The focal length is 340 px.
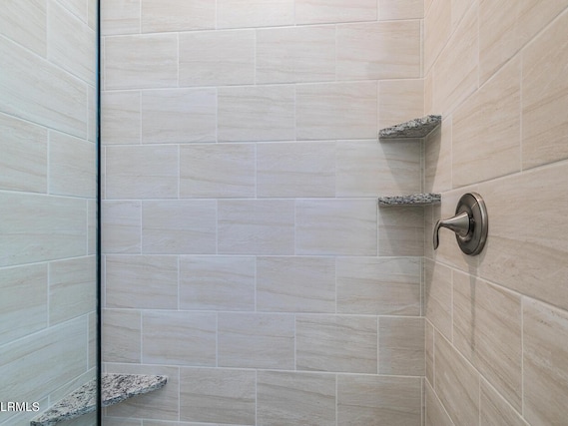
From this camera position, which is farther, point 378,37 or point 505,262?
point 378,37

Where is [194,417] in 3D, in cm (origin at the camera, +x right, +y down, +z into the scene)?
(-33, 75, 124)

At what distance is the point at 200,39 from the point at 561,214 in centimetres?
119

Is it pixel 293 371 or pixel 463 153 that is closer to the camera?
pixel 463 153

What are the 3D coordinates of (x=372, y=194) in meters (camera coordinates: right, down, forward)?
(0.31, -0.07, 1.18)

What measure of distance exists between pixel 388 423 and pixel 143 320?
94 cm

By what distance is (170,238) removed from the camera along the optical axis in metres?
1.23

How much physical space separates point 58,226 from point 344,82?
3.40 feet

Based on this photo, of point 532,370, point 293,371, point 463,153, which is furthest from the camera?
point 293,371

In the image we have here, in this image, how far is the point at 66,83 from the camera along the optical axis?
1072mm

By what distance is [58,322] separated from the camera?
1010mm

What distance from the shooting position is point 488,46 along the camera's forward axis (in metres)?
0.71

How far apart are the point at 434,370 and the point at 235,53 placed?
4.11 feet

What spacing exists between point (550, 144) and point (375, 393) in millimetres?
993

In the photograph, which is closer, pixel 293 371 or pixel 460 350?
pixel 460 350

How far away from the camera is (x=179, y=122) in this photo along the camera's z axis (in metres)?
1.23

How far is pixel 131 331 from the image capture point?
4.11 feet

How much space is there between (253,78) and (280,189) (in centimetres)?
41

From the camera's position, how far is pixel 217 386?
1223 millimetres

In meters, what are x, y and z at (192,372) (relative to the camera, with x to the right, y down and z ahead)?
(-0.33, 0.58, 1.23)

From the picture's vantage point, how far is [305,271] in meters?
1.20

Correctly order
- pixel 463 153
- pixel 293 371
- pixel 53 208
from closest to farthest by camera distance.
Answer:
pixel 463 153 < pixel 53 208 < pixel 293 371

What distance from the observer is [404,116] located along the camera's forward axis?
3.85 feet
